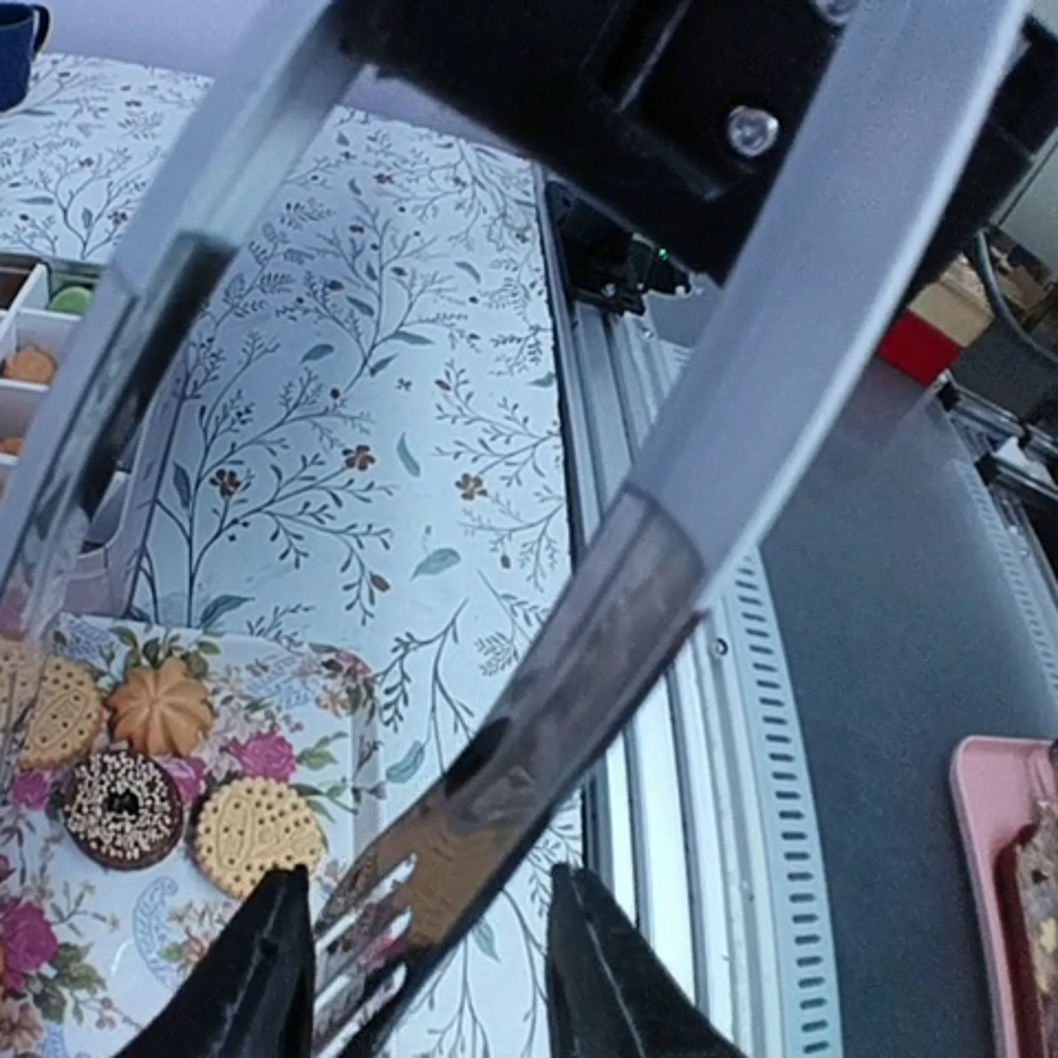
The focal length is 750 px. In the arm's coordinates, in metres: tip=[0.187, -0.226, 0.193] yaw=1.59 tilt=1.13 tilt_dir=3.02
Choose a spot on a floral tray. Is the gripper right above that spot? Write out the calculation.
Floral tray: at (98, 942)
Spot straight below the gripper: (275, 972)
Error right in the picture ~ -0.066 m
Error up in the picture ~ 0.002 m
Picture right, in the arm's axes = (cos(yaw), sin(yaw)) = (cos(1.59), sin(1.59)) = (-0.019, 1.000)
Picture up, in the arm's axes = (-sin(yaw), cos(yaw)) = (-1.000, -0.019)
Move = error right * picture right + error up * picture up = -0.066 * (-0.019, 1.000) + 0.002 * (-1.000, -0.019) = (-0.001, -0.066) m
Goal = tip + move = (0.187, -0.226) + (-0.001, -0.066) = (0.186, -0.292) m
Distance to move = sqrt((-0.001)**2 + (-0.066)**2) = 0.066 m
Lined up (within 0.02 m)? 0.066 >= 0.02, so no
